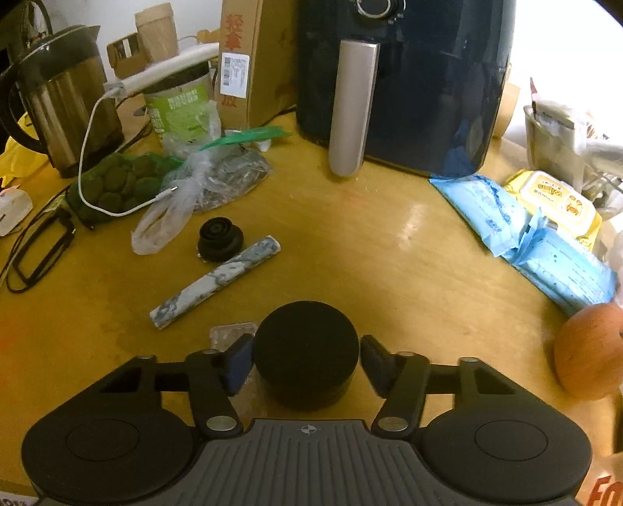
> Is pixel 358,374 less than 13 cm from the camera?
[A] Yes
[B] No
B
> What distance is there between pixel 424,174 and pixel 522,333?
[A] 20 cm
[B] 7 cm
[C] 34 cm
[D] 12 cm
A
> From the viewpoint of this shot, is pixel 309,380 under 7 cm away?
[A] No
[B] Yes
A
